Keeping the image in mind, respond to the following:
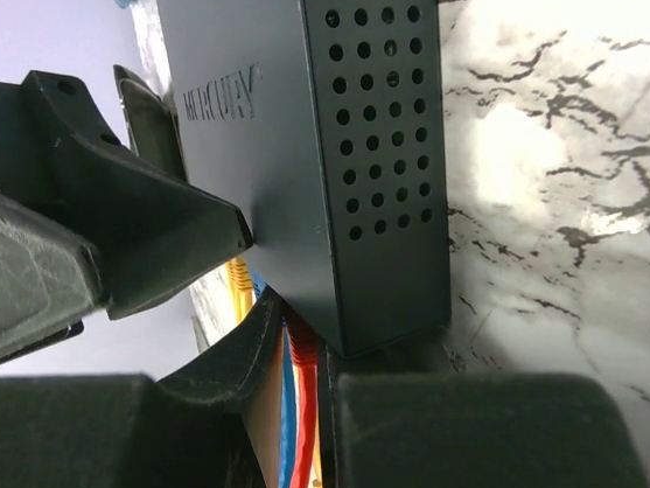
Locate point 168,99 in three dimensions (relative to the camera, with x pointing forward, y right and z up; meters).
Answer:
(0.424, -0.147, 0.135)

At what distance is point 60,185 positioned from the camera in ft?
0.55

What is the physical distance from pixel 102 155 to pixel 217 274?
24.4cm

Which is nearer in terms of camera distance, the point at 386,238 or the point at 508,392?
the point at 508,392

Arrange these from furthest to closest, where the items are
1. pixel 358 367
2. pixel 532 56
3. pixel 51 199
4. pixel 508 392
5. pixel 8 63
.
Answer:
1. pixel 8 63
2. pixel 51 199
3. pixel 358 367
4. pixel 532 56
5. pixel 508 392

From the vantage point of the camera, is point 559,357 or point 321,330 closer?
point 559,357

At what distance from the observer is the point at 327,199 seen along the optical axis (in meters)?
0.08

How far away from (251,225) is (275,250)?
19 millimetres

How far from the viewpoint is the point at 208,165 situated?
6.19 inches

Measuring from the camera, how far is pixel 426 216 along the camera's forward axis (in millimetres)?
87

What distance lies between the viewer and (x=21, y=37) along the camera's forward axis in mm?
553

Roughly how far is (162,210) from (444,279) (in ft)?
0.30

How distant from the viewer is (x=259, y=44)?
89 mm

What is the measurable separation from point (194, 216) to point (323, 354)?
0.217 feet

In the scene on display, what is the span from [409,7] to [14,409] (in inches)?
2.98

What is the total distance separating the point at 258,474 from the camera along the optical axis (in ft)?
0.26

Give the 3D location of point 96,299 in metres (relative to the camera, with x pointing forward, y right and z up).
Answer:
(0.088, -0.044, -0.011)

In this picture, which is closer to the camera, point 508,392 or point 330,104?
point 508,392

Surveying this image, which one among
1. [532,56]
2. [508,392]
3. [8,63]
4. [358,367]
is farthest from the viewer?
[8,63]

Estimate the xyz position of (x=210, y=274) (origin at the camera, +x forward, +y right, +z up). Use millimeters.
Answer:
(433, -108, -29)

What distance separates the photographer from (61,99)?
0.556 feet

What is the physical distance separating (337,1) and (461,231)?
0.04 metres

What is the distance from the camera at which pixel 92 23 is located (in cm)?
58.0
